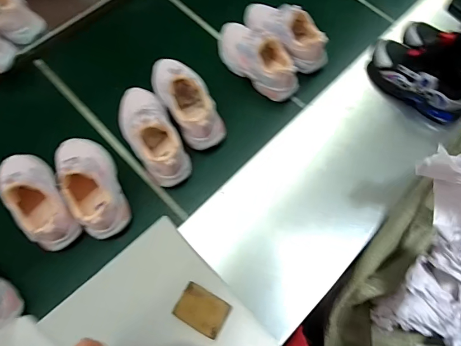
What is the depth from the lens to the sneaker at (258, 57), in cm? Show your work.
Edges: (221, 29), (298, 88)
Physical size parallel to the image plane ≈ 19.3 cm
Size in pixels = √((298 - 221)² + (88 - 29)²) = 97 px
Focal length ≈ 360 px
Depth = focal length × physical size / size in pixels = 360 × 19.3 / 97 = 71.6 cm
